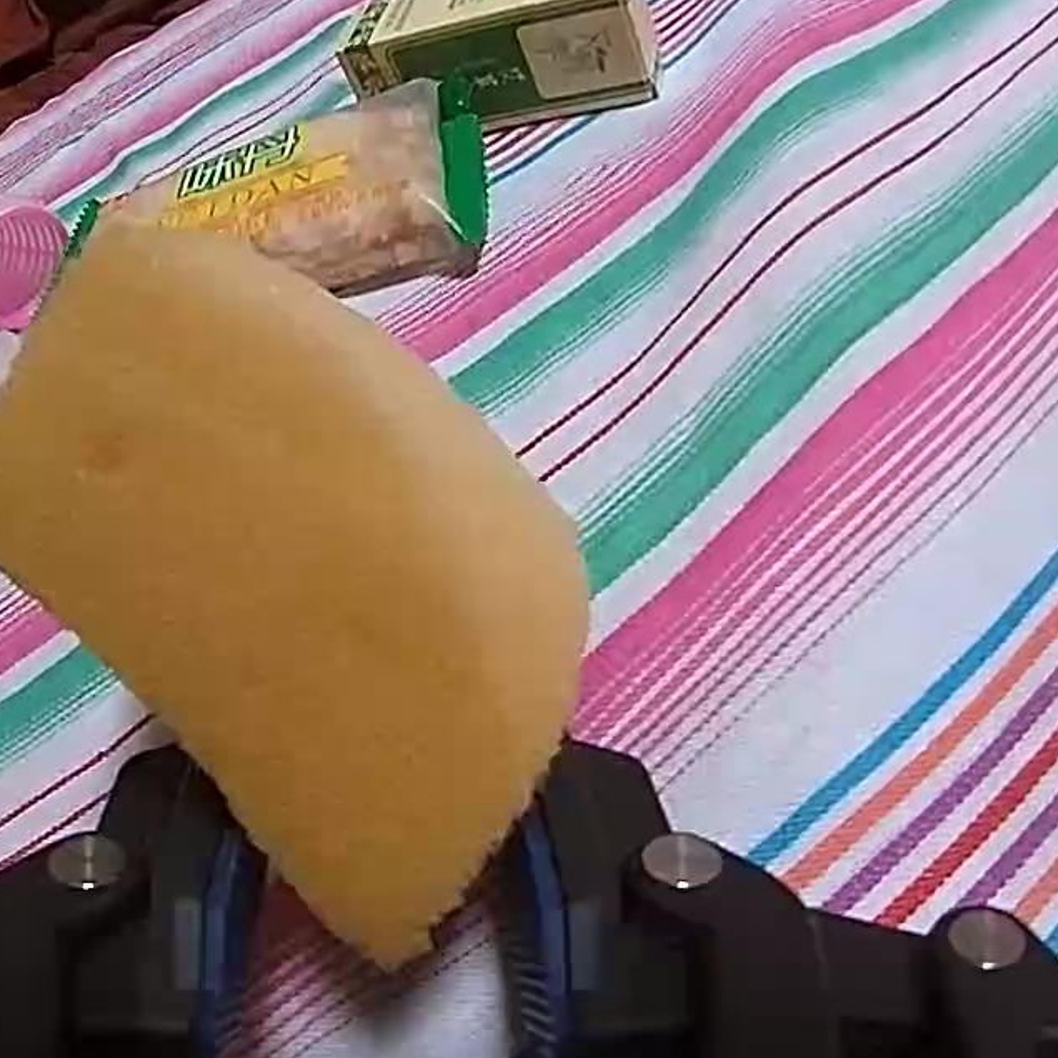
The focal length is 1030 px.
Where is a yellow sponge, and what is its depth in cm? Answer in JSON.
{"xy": [270, 548], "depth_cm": 7.3}
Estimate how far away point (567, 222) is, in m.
0.201
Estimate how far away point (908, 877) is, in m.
0.090
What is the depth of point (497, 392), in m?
0.174
